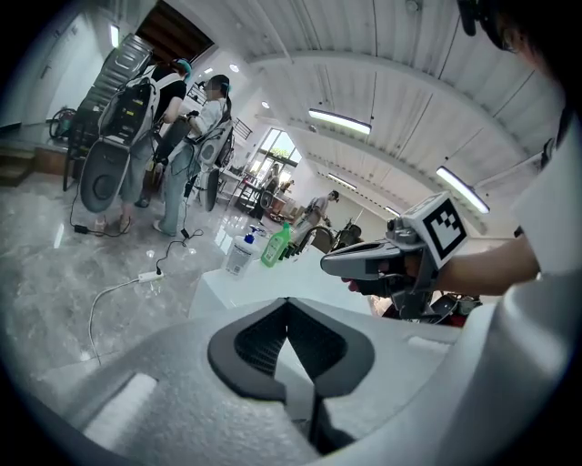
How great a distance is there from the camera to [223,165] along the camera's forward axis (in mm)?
1299

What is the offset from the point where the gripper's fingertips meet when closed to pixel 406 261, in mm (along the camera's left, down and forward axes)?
(-131, -17, 20)

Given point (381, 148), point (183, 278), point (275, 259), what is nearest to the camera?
point (275, 259)

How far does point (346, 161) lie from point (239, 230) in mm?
3842

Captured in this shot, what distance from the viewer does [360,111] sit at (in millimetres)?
1841

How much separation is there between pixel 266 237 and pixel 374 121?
3.142 metres

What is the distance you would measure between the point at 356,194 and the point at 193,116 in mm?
5269

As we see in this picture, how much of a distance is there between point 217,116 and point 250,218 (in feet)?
9.110

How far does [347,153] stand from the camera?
3.470 m

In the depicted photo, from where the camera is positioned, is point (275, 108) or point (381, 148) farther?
point (275, 108)

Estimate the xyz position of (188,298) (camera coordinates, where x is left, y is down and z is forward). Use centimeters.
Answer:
(71.7, 48.2, 80.2)

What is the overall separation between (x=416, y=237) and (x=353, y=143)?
3556 mm

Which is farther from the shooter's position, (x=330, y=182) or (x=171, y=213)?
(x=330, y=182)

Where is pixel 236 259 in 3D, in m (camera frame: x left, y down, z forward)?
(0.176, 0.098, 0.445)

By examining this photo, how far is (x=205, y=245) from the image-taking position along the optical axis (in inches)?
58.15

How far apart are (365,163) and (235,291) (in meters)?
4.349

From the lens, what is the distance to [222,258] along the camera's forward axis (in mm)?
1446

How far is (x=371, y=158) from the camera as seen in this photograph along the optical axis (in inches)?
119.17

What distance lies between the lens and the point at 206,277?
0.405m

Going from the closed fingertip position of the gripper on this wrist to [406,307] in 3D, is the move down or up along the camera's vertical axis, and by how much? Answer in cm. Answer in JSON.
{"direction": "down", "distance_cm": 4.1}

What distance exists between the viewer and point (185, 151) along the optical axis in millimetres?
888

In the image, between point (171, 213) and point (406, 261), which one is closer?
point (406, 261)

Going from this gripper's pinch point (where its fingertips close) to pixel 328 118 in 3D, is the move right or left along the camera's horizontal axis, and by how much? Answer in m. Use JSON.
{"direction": "right", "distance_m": 0.737}

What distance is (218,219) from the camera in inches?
91.52

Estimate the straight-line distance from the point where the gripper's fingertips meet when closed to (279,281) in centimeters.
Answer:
56.6

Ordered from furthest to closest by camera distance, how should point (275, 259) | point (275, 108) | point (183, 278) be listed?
point (275, 108)
point (183, 278)
point (275, 259)

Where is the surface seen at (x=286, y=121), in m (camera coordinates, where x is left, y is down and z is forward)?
(0.047, -3.088, 3.264)
